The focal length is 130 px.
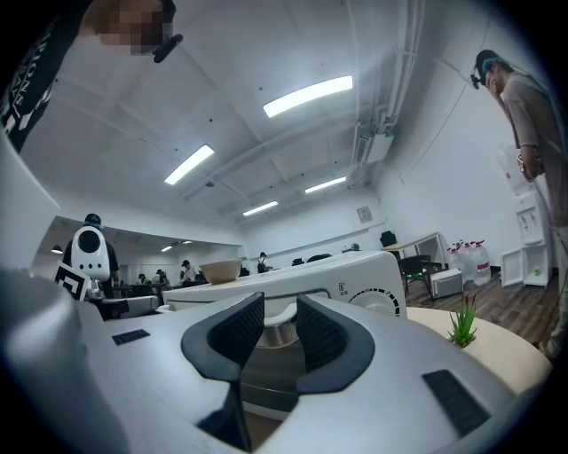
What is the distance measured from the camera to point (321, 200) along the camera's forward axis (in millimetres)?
4546

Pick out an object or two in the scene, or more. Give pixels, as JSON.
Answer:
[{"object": "silver post", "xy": [276, 333]}]

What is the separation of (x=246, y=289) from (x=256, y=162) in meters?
3.357

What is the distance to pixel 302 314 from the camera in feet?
0.300

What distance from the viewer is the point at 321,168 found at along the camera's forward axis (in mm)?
3638

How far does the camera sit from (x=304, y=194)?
4.526m

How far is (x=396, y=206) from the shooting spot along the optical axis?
3.000 meters

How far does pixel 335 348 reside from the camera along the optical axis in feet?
0.173

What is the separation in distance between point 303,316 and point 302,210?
15.525ft

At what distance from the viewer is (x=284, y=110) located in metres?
1.397

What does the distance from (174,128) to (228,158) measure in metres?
1.313

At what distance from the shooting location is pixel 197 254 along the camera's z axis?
14.076ft

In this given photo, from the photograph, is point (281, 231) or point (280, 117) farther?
point (281, 231)

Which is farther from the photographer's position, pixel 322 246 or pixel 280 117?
pixel 322 246

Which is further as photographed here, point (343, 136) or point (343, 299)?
point (343, 136)

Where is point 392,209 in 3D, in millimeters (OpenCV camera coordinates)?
(3231, -547, 3233)

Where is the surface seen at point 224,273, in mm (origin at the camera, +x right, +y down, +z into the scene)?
(-137, 108, 297)

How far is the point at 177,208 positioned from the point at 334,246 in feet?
15.741
